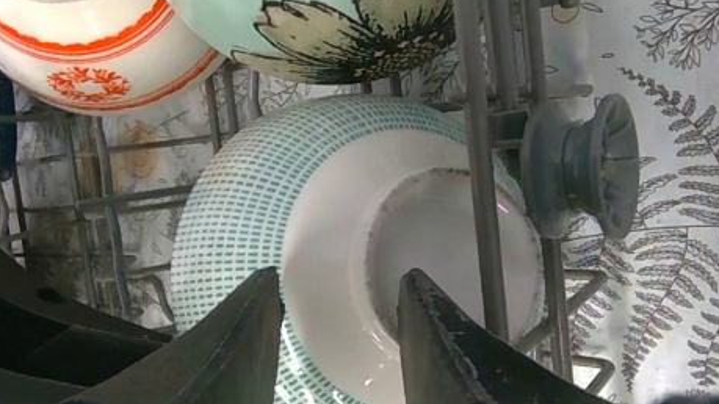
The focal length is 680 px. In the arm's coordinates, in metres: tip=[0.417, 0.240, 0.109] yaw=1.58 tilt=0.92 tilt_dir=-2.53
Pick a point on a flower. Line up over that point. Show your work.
Flower: at (337, 47)
Going straight down, the gripper lands at: (362, 274)
Error right in the image ≈ -0.028 m
Error up in the image ≈ 0.053 m
Image right, in the arm's axes = (cos(yaw), sin(yaw)) = (cos(1.58), sin(1.58)) = (-0.009, 1.000)
Image up, in the arm's axes = (-sin(yaw), cos(yaw)) = (-1.000, -0.009)
Move = error right × image right + error up × image up = -0.028 × (-0.009, 1.000) + 0.053 × (-1.000, -0.009) = (-0.053, -0.028) m
New position = tip + move = (0.417, 0.240) + (-0.053, -0.028) = (0.364, 0.212) m
Distance to move = √((-0.053)² + (-0.028)²) = 0.060 m
Already lined up (within 0.02 m)? 0.060 ≥ 0.02, so no
